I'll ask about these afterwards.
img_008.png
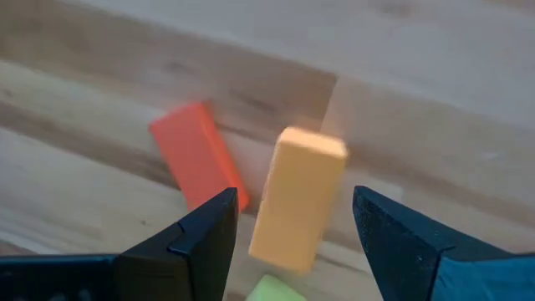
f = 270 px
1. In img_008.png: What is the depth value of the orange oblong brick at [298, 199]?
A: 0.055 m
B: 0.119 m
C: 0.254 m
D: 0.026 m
B
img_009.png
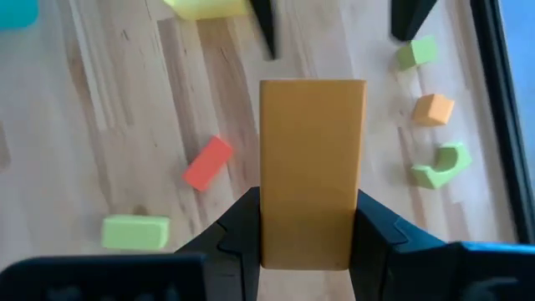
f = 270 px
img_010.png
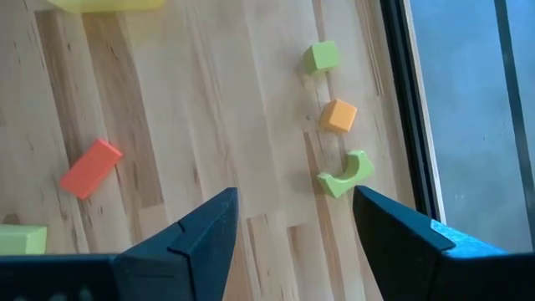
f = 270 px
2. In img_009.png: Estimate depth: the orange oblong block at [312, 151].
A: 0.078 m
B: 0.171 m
A
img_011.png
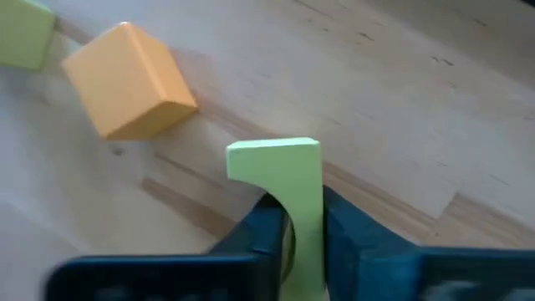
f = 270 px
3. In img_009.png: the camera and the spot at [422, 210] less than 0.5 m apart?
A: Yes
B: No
A
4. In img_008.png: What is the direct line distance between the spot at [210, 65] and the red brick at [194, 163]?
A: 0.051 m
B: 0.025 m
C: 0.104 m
A
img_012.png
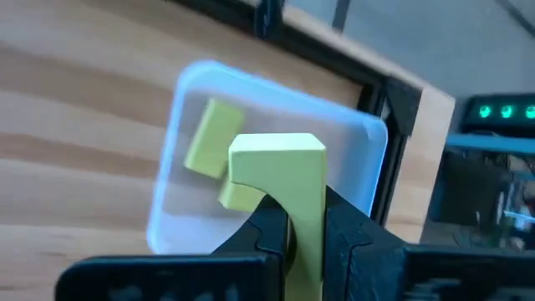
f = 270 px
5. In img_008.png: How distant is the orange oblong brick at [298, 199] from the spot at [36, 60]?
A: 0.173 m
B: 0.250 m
A
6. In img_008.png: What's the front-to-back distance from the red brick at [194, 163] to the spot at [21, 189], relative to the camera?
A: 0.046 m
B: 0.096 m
A
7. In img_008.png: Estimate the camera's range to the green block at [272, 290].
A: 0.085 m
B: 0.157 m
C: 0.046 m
B
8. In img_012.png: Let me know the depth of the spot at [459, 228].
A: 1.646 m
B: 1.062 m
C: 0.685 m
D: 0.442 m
A
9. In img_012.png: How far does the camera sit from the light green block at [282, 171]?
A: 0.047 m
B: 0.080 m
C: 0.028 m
B
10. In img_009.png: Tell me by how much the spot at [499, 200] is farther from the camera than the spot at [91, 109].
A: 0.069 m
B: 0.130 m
A
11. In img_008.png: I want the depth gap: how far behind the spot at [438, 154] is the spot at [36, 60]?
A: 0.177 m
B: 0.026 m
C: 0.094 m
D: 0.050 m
B
